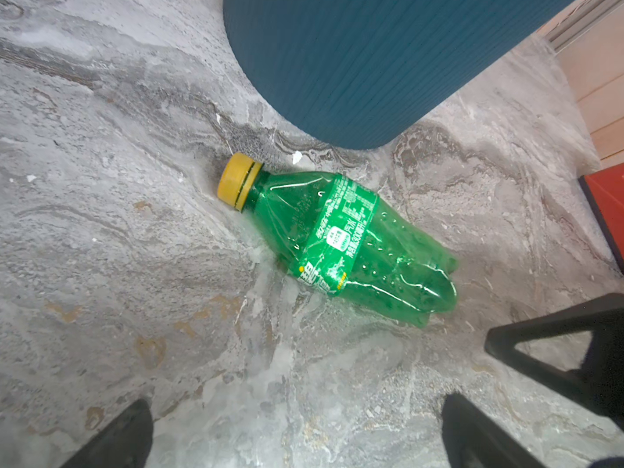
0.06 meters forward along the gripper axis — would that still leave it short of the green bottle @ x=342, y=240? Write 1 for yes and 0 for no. 1
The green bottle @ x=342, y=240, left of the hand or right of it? right
